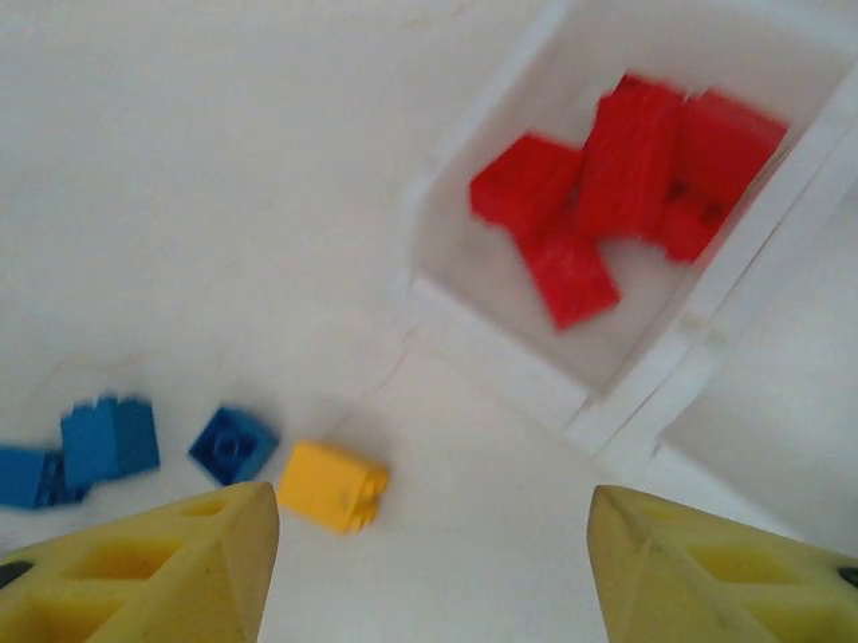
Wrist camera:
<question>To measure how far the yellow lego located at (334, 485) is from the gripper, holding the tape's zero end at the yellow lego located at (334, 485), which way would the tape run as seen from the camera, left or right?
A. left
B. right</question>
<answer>B</answer>
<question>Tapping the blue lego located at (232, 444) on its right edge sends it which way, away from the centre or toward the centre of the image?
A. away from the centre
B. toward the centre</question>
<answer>A</answer>
